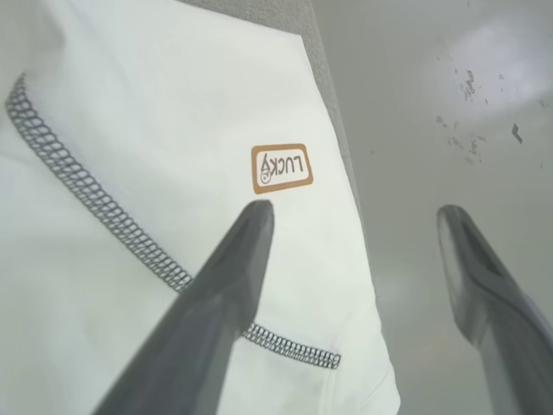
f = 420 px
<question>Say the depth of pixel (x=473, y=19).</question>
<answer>Pixel (x=473, y=19) has a depth from the camera of 113.5 centimeters.</answer>
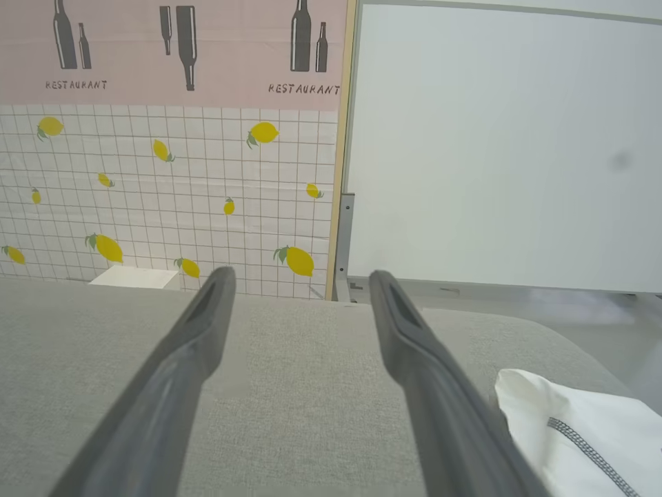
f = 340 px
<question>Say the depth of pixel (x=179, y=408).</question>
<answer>Pixel (x=179, y=408) has a depth from the camera of 6.3 centimeters.</answer>
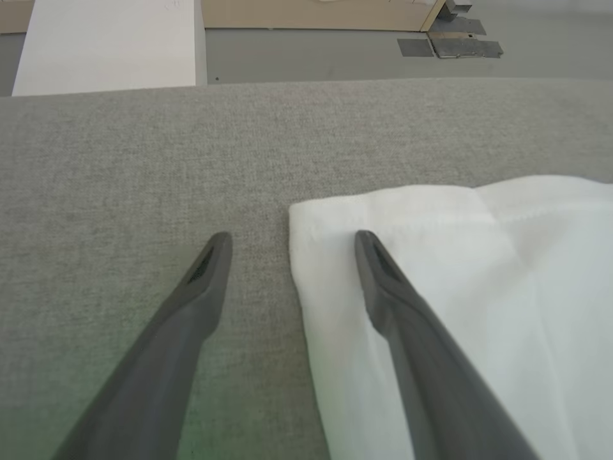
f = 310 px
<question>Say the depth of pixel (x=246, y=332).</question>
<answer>Pixel (x=246, y=332) has a depth from the camera of 9.9 centimeters.</answer>
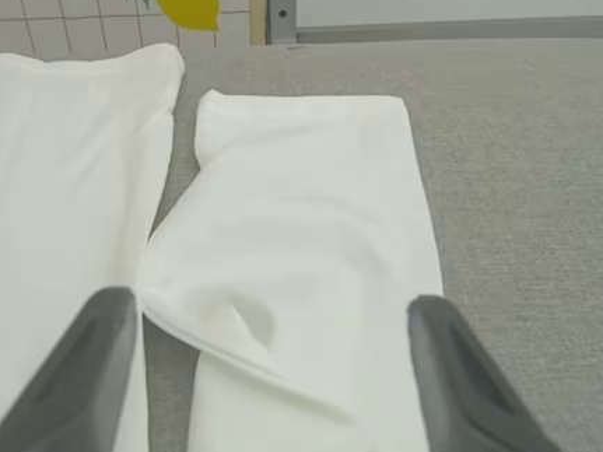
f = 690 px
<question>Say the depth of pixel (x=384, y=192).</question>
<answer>Pixel (x=384, y=192) has a depth from the camera of 30.0 centimeters.</answer>
